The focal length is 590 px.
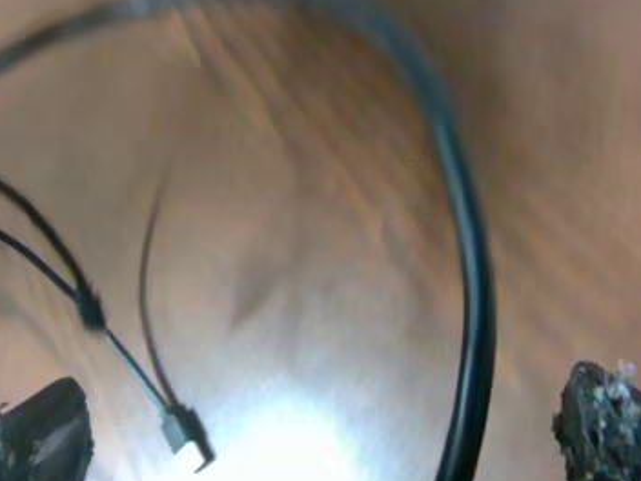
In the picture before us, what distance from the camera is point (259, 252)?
0.326 metres

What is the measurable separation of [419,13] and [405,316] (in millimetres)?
169

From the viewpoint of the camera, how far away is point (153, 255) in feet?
1.153

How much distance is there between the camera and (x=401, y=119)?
0.315 meters

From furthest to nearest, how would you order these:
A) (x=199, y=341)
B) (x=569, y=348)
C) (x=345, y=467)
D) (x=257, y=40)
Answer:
1. (x=257, y=40)
2. (x=199, y=341)
3. (x=345, y=467)
4. (x=569, y=348)

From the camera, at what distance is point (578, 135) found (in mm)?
279

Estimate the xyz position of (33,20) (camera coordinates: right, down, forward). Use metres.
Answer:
(-0.227, -0.174, 0.455)

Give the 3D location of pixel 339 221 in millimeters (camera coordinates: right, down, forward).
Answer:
(10, -10, 313)

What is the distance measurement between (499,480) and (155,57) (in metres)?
0.325

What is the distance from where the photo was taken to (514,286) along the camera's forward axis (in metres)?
0.272

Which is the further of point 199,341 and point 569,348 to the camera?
point 199,341

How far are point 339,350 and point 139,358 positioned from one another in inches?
4.75

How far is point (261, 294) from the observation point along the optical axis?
1.046 feet

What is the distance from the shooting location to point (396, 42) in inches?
12.93

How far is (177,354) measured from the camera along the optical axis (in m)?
0.328

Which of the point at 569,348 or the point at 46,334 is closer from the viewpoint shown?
the point at 569,348

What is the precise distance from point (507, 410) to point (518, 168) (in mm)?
113

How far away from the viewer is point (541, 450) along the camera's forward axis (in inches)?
9.90

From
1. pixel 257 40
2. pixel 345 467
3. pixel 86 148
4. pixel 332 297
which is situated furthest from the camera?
pixel 86 148

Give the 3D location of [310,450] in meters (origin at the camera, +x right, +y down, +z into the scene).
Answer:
(-0.005, 0.101, 0.287)

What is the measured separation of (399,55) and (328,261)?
0.122 meters

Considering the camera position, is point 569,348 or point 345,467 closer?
point 569,348

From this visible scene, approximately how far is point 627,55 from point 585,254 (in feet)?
0.328
